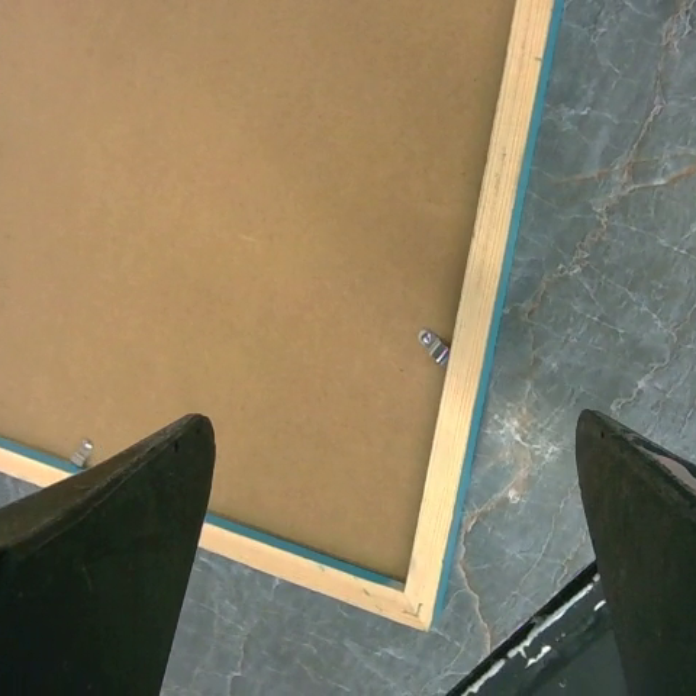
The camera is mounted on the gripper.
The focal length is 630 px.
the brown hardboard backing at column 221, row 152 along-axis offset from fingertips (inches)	7
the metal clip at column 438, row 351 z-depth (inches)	11
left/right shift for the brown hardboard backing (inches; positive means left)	3
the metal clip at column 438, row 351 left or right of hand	right
